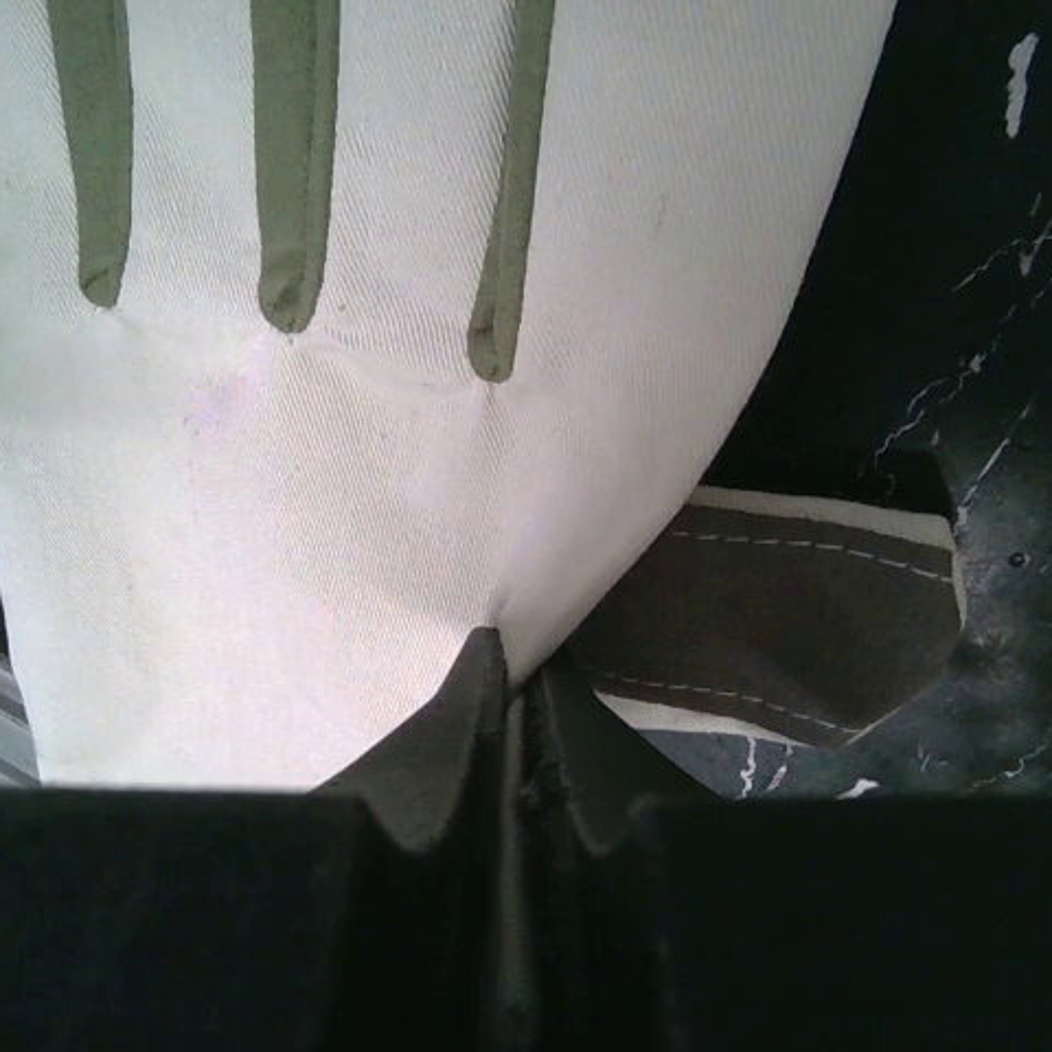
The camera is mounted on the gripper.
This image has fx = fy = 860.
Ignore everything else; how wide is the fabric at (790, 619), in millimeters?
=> 37
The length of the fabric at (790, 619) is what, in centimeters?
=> 5.3
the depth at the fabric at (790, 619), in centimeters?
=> 12.9
